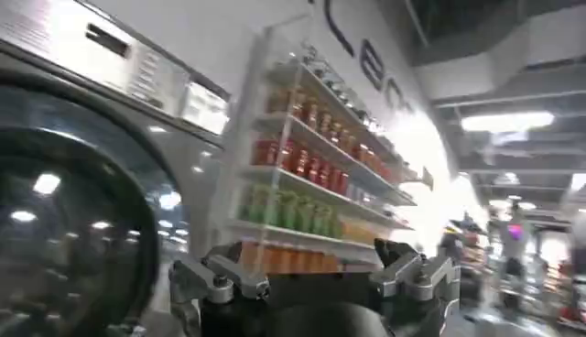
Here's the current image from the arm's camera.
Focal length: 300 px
1. which is nearer, pixel (375, 92) or pixel (186, 143)
pixel (186, 143)
2. Can you tell how far pixel (157, 262) is from the camera (centimetres)? Just the number.
58.5
3. Which has the larger distance to the camera, pixel (551, 48) or pixel (76, 38)?
pixel (551, 48)
4. Quick one: depth of pixel (110, 41) (centimetres)? Just the number.
51.3
5. How far is pixel (232, 65) from me, looking through this camera (centimetres)? Just the number.
182.7
